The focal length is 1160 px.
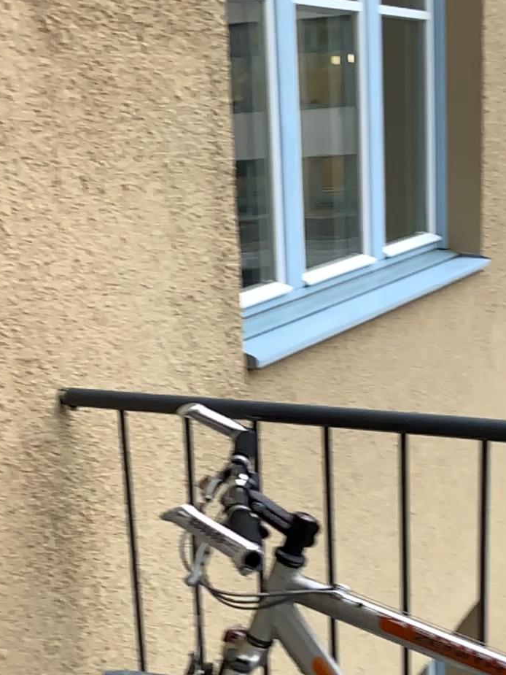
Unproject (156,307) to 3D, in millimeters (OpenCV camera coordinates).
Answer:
(-194, -59, 2339)

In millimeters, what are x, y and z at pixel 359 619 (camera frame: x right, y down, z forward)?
(147, 389, 1589)

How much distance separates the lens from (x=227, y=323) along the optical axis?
8.55 feet

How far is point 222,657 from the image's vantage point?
170cm

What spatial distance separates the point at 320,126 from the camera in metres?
3.46

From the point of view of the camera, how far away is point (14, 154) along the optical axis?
193 centimetres

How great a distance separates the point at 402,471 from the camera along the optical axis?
102 inches

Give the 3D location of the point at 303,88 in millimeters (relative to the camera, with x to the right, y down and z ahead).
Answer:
(141, -693, 3369)

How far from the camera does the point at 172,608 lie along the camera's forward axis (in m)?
2.37

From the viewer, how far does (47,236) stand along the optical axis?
2014 millimetres

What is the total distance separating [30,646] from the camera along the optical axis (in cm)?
200

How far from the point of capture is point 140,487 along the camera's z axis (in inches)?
94.1
